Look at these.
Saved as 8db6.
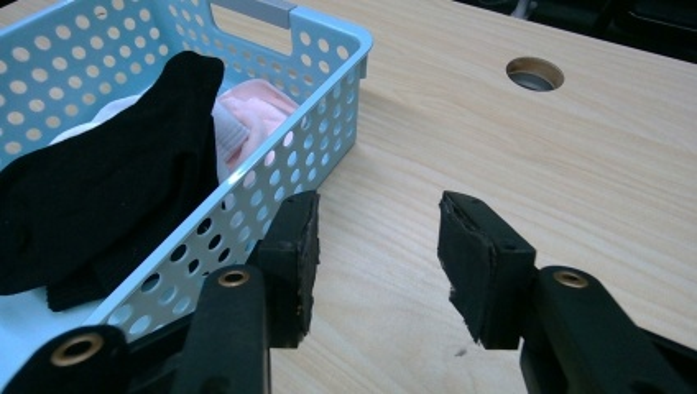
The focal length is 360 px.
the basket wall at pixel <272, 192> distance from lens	19.2 cm
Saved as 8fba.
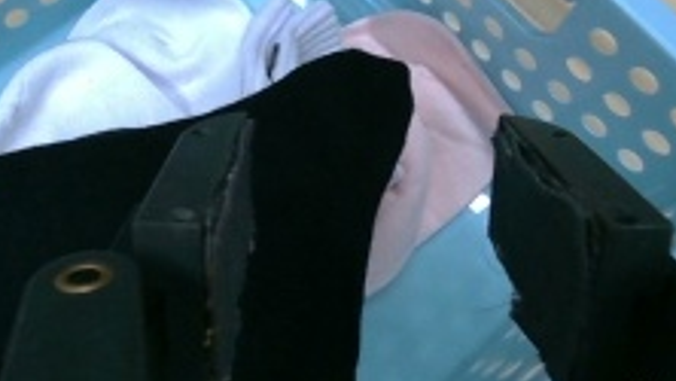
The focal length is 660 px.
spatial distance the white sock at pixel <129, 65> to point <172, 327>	17.4 cm
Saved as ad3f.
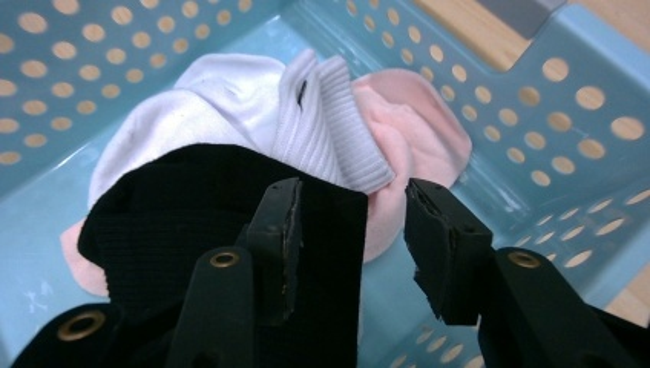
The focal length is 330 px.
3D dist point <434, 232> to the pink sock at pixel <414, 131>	10.0 cm
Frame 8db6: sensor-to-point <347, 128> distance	24.0 cm
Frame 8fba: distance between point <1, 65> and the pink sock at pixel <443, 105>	16.6 cm
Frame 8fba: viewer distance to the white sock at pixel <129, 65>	22.9 cm
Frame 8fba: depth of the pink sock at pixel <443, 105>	23.3 cm
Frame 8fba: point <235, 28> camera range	24.3 cm
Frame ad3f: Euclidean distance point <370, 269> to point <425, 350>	4.6 cm
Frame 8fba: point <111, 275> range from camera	6.9 cm
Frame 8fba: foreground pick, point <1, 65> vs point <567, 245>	point <567, 245>
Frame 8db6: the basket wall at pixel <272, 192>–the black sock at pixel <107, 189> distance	9.9 cm
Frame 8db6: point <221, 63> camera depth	21.2 cm
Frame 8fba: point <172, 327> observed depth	7.6 cm
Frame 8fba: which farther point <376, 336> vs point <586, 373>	point <376, 336>
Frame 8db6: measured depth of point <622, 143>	26.9 cm
